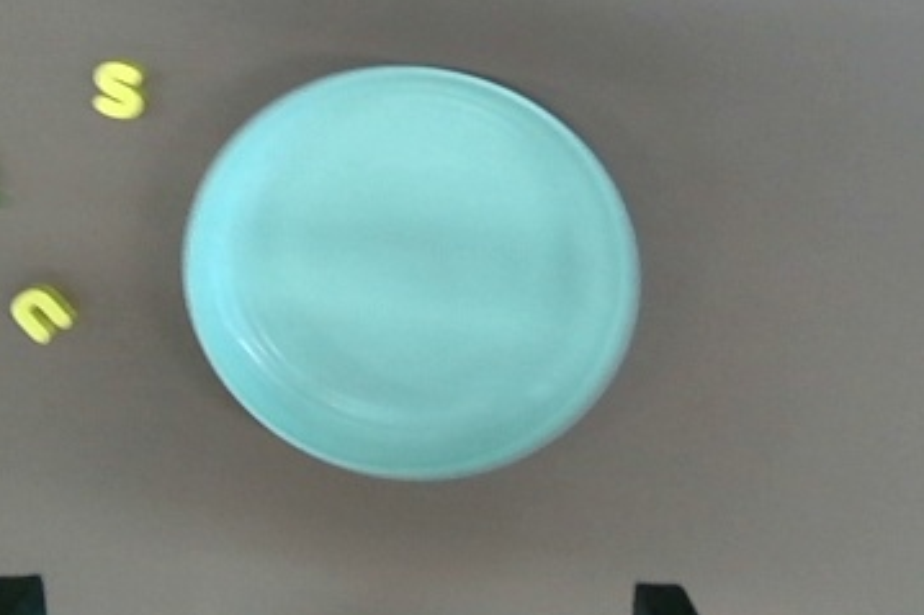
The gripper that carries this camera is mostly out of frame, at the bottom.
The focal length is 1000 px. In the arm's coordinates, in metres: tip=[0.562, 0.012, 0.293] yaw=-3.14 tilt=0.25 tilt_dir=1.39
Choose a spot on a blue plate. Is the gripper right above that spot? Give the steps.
Blue plate: pixel (413, 253)
Where the gripper would land: (413, 148)
Offset right in the picture ≈ -0.001 m
Offset up in the picture ≈ -0.049 m
Picture right, in the arm's axes = (cos(yaw), sin(yaw)) = (cos(-3.14), sin(-3.14)) = (-1.000, -0.002)
Picture up, in the arm's axes = (-sin(yaw), cos(yaw)) = (0.002, -1.000)
Move = offset right × picture right + offset up × picture up = -0.001 × (-1.000, -0.002) + (-0.049) × (0.002, -1.000) = (0.001, 0.049) m
Target = tip + move = (0.562, 0.012) + (0.001, 0.049) = (0.563, 0.061) m
Length of the move = √(0.001² + 0.049²) = 0.049 m
Lined up (within 0.02 m)? 0.049 ≥ 0.02, so no
